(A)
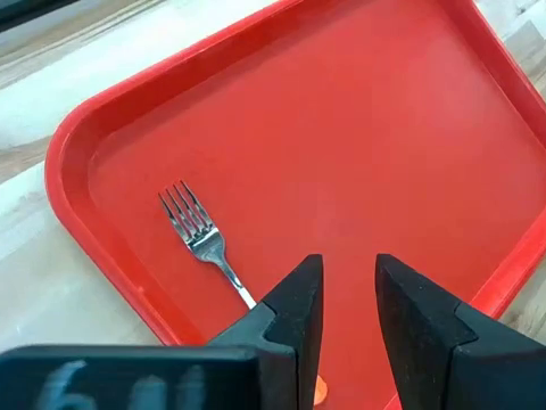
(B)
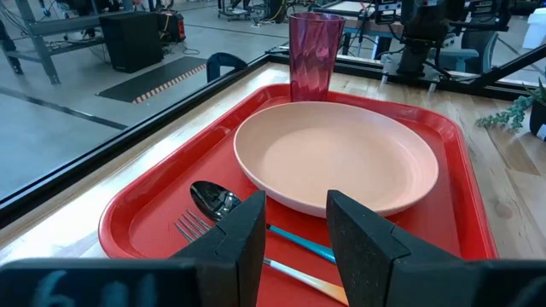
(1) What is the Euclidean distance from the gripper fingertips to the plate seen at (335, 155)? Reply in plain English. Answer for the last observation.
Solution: About 11.2 inches straight-line.
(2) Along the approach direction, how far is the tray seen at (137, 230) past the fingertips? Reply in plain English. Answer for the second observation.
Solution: The tray seen at (137, 230) is 5.2 inches ahead.
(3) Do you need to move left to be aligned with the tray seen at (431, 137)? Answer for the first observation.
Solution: no
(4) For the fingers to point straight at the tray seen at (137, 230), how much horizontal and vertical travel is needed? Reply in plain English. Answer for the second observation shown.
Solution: 5.7 inches to the left and 4.2 inches down, then it's aligned.
